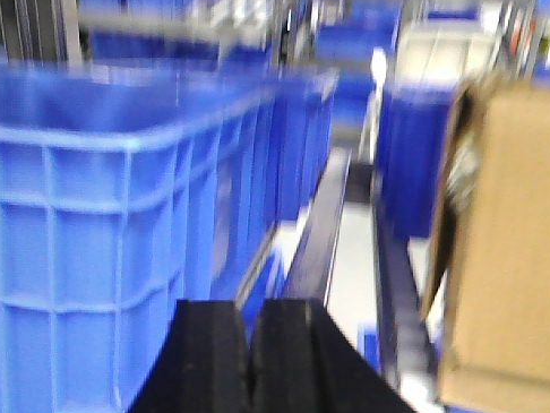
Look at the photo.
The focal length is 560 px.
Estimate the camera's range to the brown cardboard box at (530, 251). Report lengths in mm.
304 mm.

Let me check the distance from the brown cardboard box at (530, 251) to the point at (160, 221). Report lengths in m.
0.194 m.

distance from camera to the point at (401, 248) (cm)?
61.3 cm.

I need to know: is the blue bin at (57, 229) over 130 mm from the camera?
Yes.

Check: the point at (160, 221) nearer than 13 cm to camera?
No.

